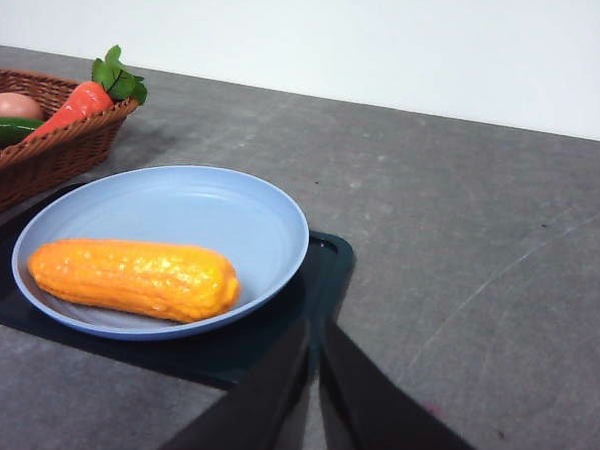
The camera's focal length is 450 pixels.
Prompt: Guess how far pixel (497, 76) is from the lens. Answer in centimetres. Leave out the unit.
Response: 62.7

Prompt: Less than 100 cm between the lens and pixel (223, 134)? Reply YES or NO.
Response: YES.

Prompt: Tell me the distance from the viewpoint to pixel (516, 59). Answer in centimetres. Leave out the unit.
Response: 61.1

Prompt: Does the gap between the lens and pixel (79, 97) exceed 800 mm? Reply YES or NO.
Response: NO.

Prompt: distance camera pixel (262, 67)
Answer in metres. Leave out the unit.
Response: 0.719

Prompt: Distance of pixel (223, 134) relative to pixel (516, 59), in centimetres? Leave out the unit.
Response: 40.8

